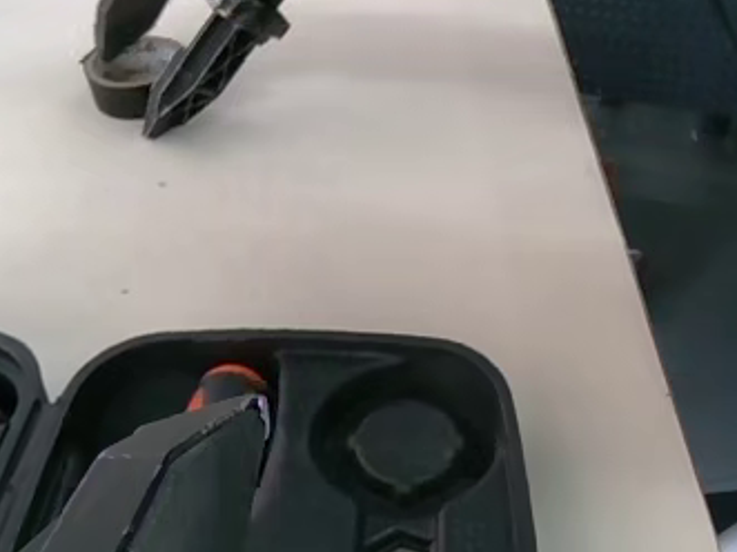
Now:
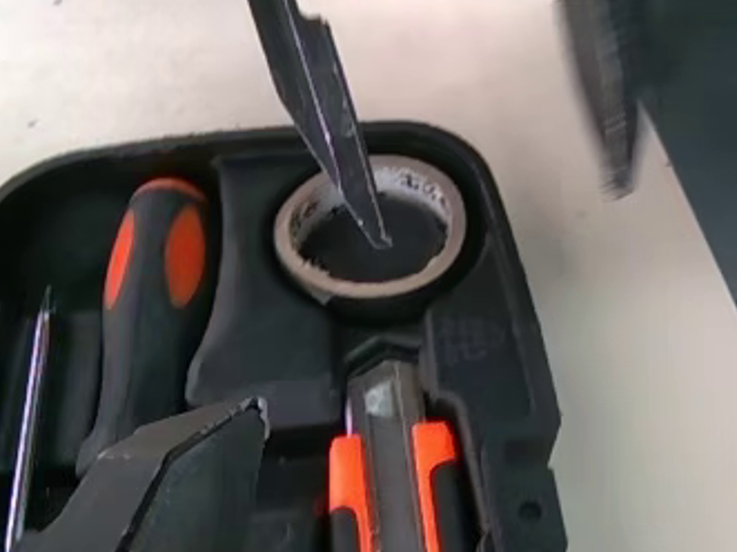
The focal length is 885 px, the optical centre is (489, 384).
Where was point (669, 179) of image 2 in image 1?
[665, 402]
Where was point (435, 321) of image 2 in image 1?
[447, 520]
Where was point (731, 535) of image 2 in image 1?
out of view
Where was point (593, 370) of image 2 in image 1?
out of view
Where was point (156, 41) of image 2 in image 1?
[242, 233]
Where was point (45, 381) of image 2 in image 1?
hidden
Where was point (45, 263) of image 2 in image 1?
[122, 424]
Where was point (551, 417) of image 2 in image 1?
out of view
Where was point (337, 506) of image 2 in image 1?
out of view
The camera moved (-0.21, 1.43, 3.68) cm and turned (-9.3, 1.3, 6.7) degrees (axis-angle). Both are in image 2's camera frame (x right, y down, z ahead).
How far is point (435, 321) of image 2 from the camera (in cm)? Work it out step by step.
Same point in image 1: (447, 520)
Lens distortion: small
Corrected for the turn = (447, 520) rotated by (9.3, -1.3, -6.7) degrees = (435, 381)
Shift in y = 381 - 321 = 60 px
Pixels from centre = 381 - 384 = -3 px
Depth = (focal length × move down - pixels from centre × move ahead) / shift = (885 × 1.43 - (-3) × 3.68) / 60 = (1265.55 - (-11.04)) / 60 = 1276.59 / 60 = 21.3 cm
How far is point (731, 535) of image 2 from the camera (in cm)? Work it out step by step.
Same point in image 1: out of view, so can't triangulate
Depth ≈ 20.7 cm
